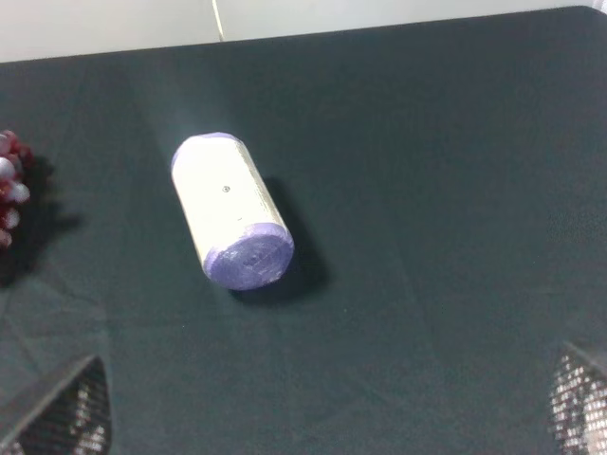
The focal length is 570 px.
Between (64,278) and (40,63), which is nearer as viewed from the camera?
(64,278)

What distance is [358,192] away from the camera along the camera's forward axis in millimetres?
491

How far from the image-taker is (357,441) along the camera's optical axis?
0.34 meters

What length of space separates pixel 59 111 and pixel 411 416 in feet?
1.53

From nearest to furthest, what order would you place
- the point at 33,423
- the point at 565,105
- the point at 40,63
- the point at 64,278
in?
the point at 33,423 < the point at 64,278 < the point at 565,105 < the point at 40,63

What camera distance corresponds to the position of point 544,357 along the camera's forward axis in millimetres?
372

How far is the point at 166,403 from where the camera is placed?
0.36 metres

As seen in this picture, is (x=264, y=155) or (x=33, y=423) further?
(x=264, y=155)

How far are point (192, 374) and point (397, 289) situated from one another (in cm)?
15.7

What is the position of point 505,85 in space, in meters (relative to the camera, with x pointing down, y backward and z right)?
(-0.144, -0.571, 0.203)

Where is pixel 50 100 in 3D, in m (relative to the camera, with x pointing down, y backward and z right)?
(-0.139, -0.610, -0.264)

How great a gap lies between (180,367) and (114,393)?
44 millimetres

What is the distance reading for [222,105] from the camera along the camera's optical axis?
58.7cm

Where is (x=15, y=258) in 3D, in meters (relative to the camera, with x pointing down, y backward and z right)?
(0.021, -0.457, -0.226)

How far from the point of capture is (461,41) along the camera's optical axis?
2.059ft

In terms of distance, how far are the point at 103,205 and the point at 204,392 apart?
213mm

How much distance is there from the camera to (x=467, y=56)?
608mm

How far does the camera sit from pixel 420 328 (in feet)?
1.29

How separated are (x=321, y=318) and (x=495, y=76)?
336 millimetres

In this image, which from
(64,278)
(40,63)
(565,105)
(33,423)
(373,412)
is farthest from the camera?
(40,63)

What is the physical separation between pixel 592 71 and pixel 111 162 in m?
0.48

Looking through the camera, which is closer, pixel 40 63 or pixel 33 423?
pixel 33 423

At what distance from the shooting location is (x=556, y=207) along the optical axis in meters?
0.47
